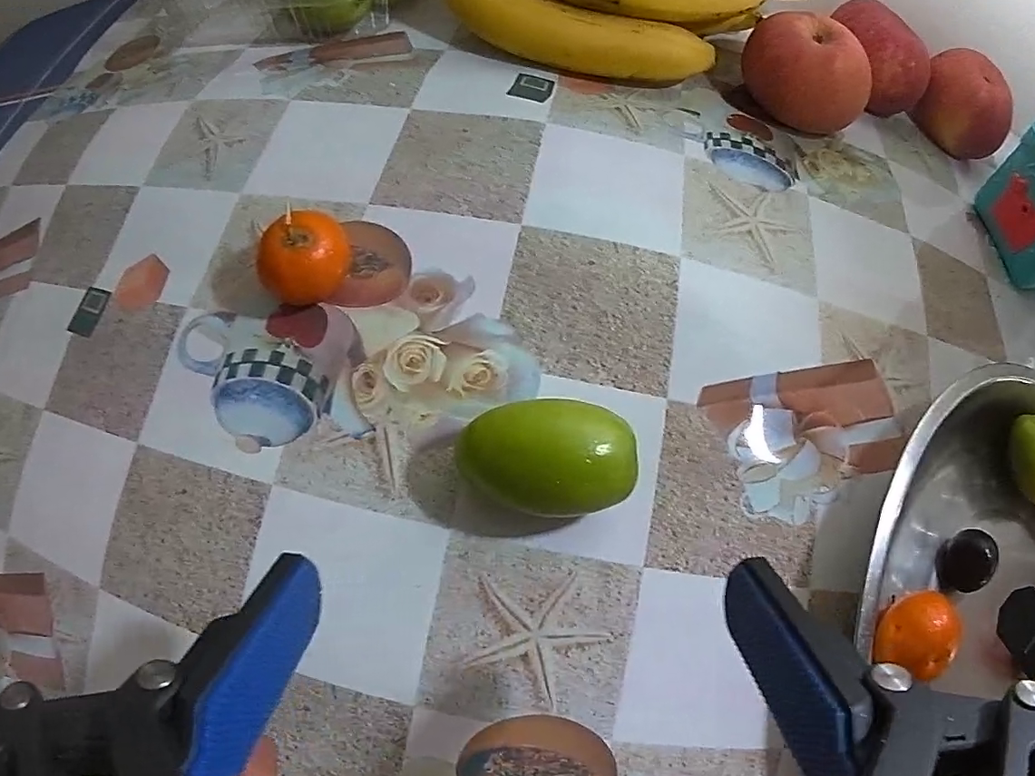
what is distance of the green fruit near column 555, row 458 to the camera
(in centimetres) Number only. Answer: 16.2
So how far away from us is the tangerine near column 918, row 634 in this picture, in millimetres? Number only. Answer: 148
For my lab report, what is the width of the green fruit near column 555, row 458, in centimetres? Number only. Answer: 3.5
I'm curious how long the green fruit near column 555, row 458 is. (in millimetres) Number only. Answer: 56
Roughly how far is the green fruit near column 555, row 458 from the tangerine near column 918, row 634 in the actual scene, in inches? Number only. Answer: 5.8
